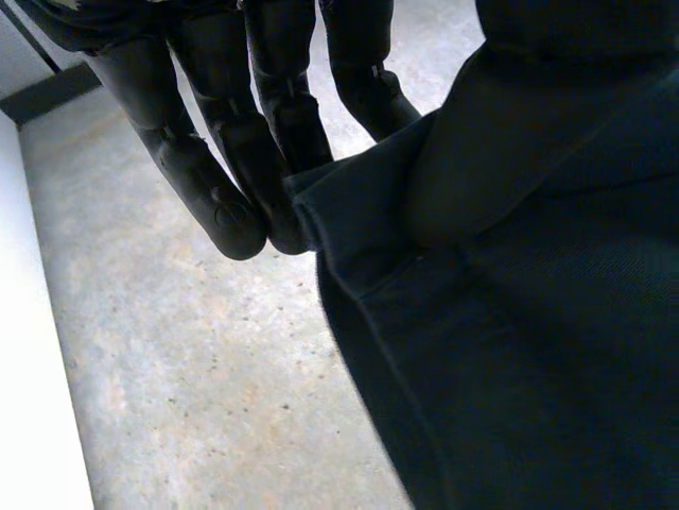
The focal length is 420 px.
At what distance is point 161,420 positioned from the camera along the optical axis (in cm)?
64.0

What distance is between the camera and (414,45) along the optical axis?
1.014m

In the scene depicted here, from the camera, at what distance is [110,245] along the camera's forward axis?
0.856 metres

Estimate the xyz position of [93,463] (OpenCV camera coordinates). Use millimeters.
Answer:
(-380, 316, 636)

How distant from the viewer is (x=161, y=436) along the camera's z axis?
2.057 ft

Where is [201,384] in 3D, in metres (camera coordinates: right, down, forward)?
(-0.220, 0.198, 0.655)

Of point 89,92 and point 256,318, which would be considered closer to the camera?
point 256,318

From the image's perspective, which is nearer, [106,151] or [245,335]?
[245,335]

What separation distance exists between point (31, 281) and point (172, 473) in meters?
0.490

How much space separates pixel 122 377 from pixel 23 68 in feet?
3.185

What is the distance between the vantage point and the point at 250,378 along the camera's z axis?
642 mm

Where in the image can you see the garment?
[508,319]

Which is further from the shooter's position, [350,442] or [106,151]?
[106,151]

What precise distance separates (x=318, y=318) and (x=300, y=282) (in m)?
0.076

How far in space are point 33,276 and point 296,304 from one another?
547 millimetres

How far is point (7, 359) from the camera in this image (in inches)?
25.11

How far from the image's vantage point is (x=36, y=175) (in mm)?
1023

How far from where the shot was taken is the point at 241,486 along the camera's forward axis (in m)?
0.567
